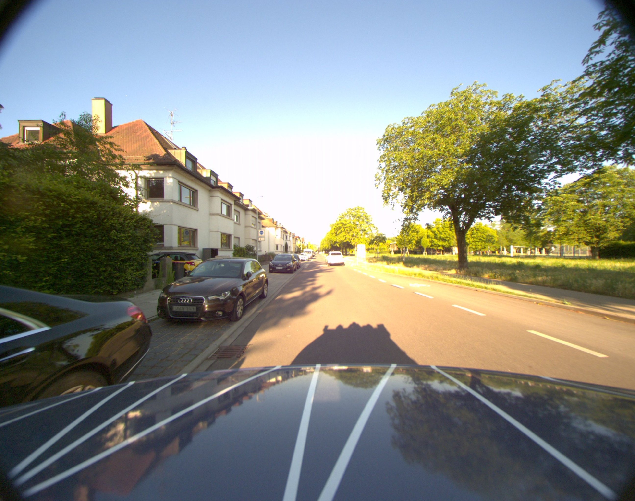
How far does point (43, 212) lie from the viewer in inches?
192

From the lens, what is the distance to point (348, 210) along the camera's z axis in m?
52.6

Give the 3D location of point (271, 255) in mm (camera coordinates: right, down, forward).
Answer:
(-6674, 367, 31369)

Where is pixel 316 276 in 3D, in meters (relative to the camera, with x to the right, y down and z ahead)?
(-0.13, 1.59, 14.92)

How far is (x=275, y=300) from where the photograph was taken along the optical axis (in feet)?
26.2

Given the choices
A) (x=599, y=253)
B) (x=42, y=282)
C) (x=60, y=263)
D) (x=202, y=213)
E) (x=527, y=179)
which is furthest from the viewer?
(x=599, y=253)

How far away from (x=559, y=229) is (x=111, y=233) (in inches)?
1552

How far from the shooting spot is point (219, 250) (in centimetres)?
1894

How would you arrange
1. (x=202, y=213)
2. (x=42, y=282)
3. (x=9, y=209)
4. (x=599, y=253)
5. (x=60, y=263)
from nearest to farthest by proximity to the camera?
(x=9, y=209), (x=42, y=282), (x=60, y=263), (x=202, y=213), (x=599, y=253)

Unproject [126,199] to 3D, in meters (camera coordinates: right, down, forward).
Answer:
(-7.58, -2.12, 8.77)

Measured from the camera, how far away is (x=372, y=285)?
11.0m

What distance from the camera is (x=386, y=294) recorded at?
334 inches

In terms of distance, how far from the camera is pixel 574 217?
26.0 meters

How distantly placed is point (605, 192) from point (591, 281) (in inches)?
1055

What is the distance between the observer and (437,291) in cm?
899

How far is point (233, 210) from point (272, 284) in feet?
45.1

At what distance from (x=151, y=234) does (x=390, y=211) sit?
12419 mm

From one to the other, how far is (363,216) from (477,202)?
40084 mm

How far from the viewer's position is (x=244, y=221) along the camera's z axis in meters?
27.5

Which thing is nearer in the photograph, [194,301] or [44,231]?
[194,301]

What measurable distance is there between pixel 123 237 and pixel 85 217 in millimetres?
1166

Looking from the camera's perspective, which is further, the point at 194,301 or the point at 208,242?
the point at 208,242
